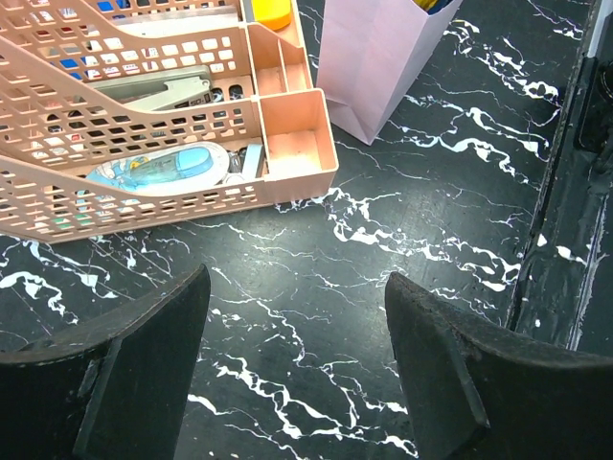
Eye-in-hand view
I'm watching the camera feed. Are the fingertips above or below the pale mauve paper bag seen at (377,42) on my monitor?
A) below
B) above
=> A
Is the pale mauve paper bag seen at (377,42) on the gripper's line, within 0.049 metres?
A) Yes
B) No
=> B
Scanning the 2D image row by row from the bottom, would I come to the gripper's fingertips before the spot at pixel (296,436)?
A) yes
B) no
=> B
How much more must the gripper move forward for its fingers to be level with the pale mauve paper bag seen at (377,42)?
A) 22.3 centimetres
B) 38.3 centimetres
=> A
